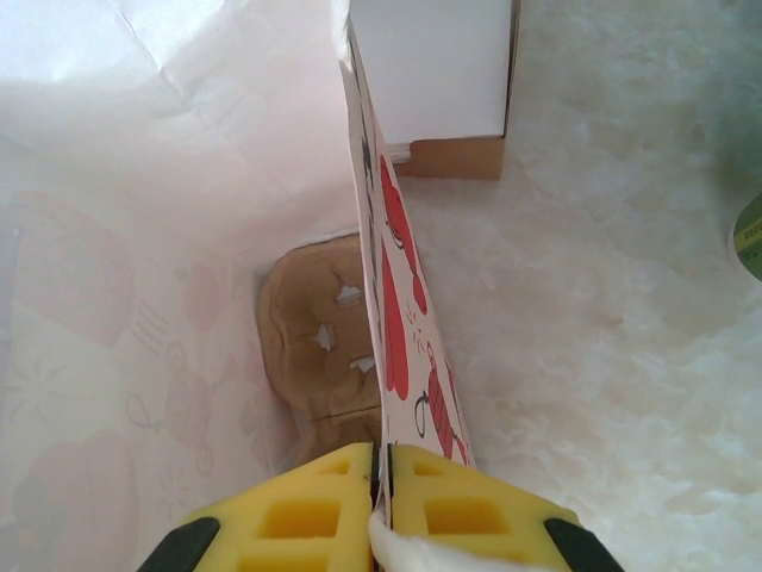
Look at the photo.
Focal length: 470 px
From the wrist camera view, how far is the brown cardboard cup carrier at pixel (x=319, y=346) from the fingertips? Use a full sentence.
Measured at the fingertips, my distance to the brown cardboard cup carrier at pixel (x=319, y=346) is 217 millimeters.
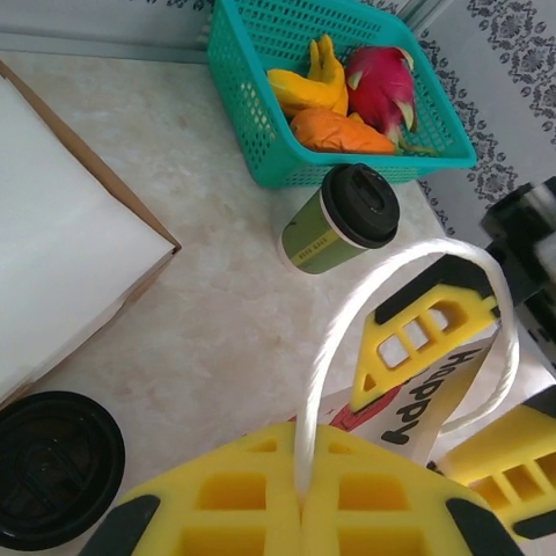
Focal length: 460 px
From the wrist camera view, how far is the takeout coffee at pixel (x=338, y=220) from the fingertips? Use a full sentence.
Measured at the fingertips, my distance to the takeout coffee at pixel (x=338, y=220) is 330 millimeters.
